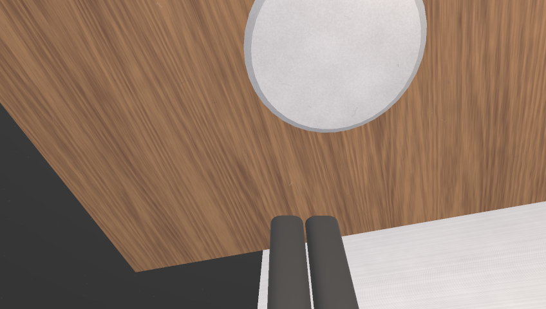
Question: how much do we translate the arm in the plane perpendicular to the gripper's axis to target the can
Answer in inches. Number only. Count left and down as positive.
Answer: (-0.5, -2.3)

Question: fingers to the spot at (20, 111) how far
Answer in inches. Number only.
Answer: 8.1

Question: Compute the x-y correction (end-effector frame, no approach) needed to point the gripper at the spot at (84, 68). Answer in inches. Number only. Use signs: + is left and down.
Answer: (5.2, -1.7)

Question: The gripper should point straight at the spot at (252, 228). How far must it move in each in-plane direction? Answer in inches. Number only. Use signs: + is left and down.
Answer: (1.3, 3.5)

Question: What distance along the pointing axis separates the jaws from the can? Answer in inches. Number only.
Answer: 1.9

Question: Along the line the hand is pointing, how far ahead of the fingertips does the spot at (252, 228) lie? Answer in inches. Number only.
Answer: 3.3

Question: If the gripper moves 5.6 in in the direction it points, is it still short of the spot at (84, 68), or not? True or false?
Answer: false

